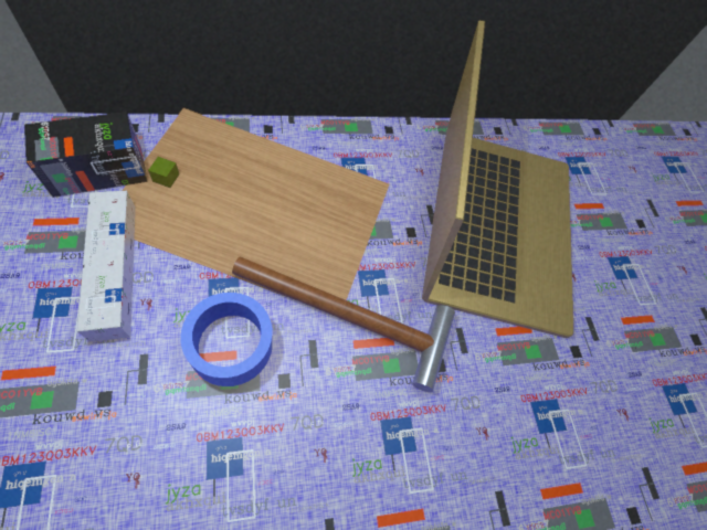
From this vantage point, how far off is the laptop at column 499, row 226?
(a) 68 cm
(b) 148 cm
(a) 68 cm
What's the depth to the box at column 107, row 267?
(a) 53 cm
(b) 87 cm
(a) 53 cm
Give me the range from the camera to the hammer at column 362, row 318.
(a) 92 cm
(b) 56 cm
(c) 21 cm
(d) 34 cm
(b) 56 cm
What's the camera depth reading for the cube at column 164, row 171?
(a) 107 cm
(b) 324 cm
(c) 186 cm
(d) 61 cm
(d) 61 cm
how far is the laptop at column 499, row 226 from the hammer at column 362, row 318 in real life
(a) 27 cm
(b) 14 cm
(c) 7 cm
(a) 27 cm
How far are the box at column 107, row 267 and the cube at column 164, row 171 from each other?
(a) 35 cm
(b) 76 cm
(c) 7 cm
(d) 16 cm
(d) 16 cm
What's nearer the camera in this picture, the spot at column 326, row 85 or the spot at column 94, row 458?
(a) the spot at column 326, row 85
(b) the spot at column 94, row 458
(b) the spot at column 94, row 458
